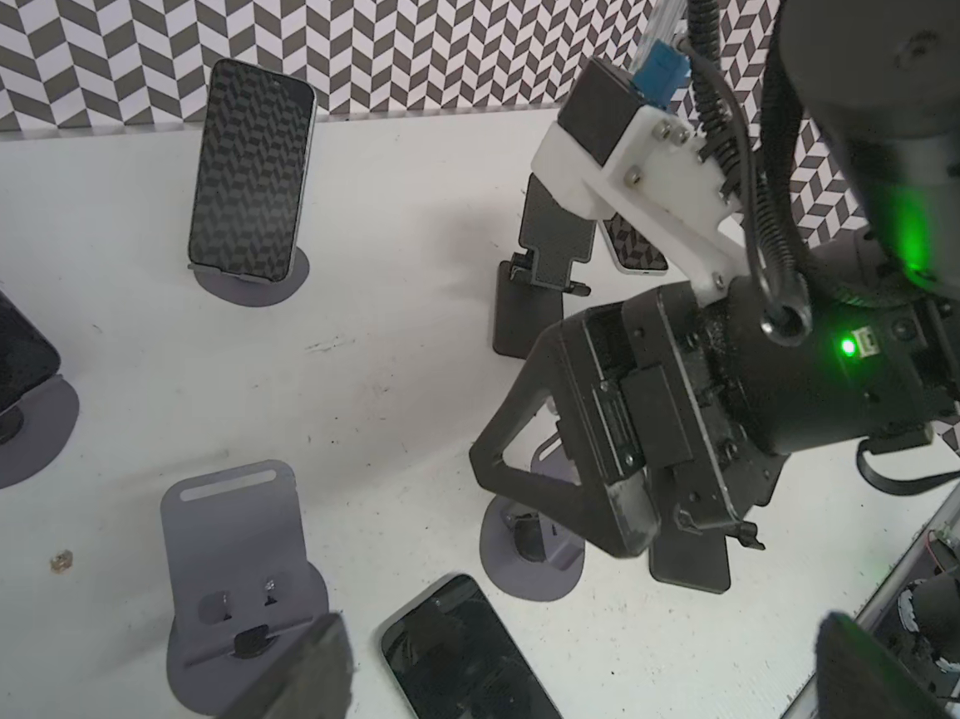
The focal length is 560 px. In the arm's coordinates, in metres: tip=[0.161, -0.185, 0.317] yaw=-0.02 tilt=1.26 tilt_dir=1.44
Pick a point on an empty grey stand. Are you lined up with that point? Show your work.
Empty grey stand: pixel (231, 555)
Going straight down, the gripper lands: below the picture
Error right in the picture ≈ -0.098 m
Error up in the picture ≈ 0.088 m
Picture right, in the arm's axes = (cos(yaw), sin(yaw)) = (cos(-0.02), sin(-0.02)) = (1.000, -0.020)
Picture up, in the arm's axes = (-sin(yaw), cos(yaw)) = (0.020, 1.000)
Move = error right × picture right + error up × picture up = -0.098 × (1.000, -0.020) + 0.088 × (0.020, 1.000) = (-0.096, 0.090) m
Goal = tip + move = (0.161, -0.185) + (-0.096, 0.090) = (0.065, -0.095) m
Distance to move = √((-0.096)² + 0.090²) = 0.132 m
Lined up (within 0.02 m)? 0.132 ≥ 0.02, so no
